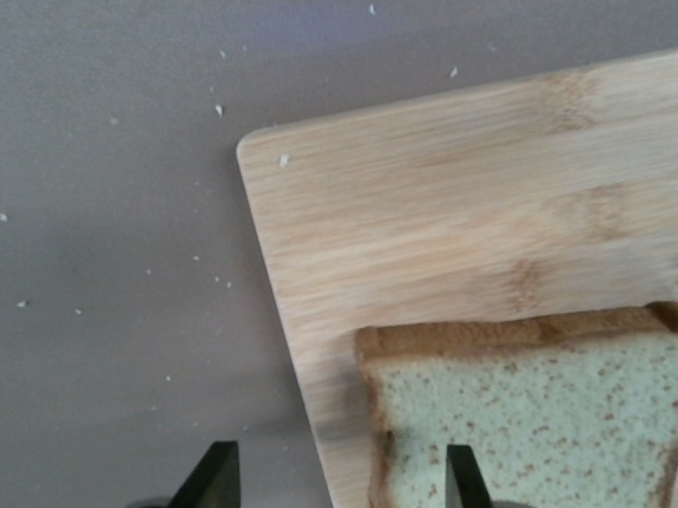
tool tip to the wooden cutting board located at (637, 182) along axis (mm)	16
the wooden cutting board located at (637, 182) lateral displacement (mm; count right as positive)	93
axial distance tip to the bread located at (569, 404) (mm)	14
claw alignment to the bread located at (569, 404) (mm; positive means right and down)	73, -15
